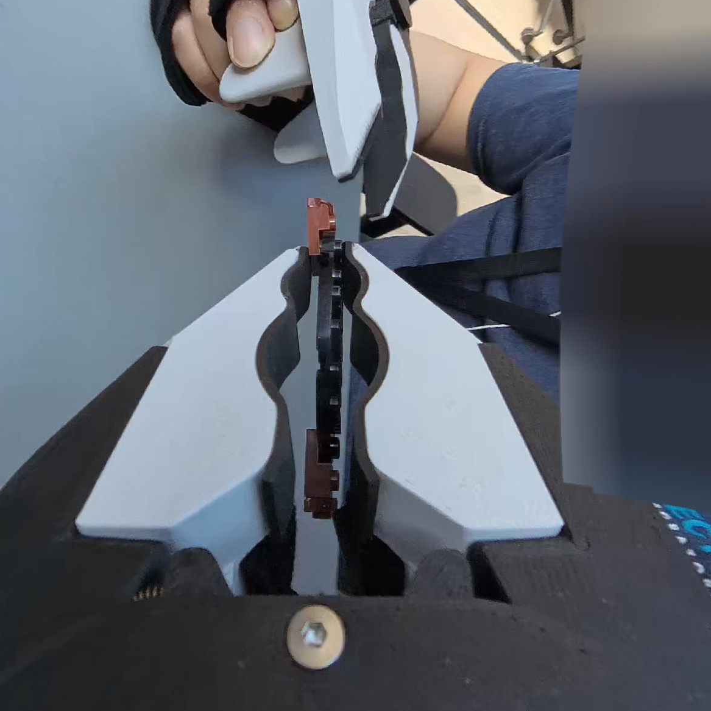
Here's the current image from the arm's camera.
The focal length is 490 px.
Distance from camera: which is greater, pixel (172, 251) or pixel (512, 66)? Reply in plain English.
Pixel (512, 66) is the more distant one.
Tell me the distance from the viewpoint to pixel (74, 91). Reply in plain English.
26.3 cm, roughly.
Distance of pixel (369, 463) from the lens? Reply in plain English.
Maybe 7.5 cm.
